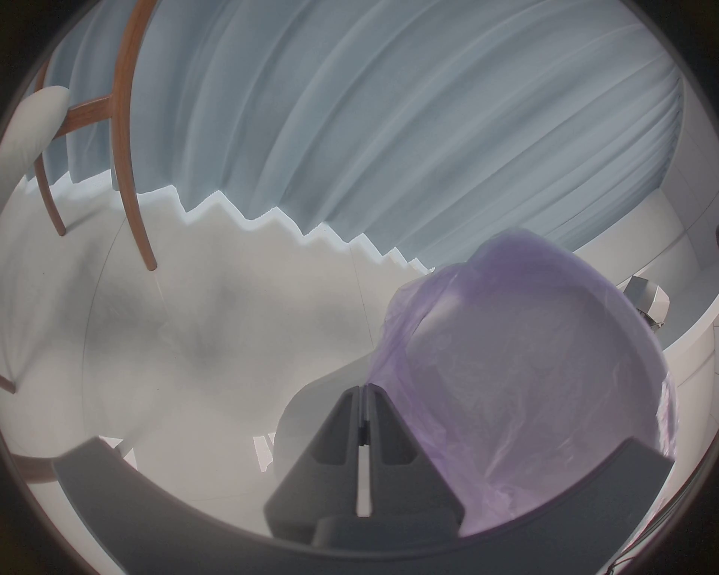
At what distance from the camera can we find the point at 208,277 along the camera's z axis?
0.42 metres

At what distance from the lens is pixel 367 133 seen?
0.40 metres

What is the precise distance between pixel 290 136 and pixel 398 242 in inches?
23.27

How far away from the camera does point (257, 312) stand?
1.549 feet

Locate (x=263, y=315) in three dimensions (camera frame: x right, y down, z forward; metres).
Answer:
(-0.249, 0.070, 0.478)

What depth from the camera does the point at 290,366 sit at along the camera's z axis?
0.46m

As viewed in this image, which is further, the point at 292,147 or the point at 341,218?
the point at 341,218

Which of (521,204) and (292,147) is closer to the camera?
(292,147)

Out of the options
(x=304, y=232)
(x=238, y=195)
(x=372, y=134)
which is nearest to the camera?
(x=372, y=134)

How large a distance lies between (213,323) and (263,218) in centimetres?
40.1

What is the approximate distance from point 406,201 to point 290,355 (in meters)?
0.69

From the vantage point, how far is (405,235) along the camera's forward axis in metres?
0.80

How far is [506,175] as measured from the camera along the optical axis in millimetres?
616

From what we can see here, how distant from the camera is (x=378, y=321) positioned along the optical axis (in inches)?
28.90

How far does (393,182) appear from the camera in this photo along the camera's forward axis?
56.9 centimetres

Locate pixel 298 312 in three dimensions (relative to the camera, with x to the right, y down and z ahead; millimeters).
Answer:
(-174, 69, 547)

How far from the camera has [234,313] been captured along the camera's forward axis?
1.414ft

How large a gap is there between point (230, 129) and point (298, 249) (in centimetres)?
42.5

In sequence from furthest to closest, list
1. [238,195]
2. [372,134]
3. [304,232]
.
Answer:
[304,232] → [238,195] → [372,134]

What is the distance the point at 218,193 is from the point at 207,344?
1.590 ft

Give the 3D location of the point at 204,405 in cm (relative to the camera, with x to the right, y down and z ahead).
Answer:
(-31.7, 24.3, 29.7)

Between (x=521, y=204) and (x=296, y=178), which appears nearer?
(x=296, y=178)

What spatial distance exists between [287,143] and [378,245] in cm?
58.4
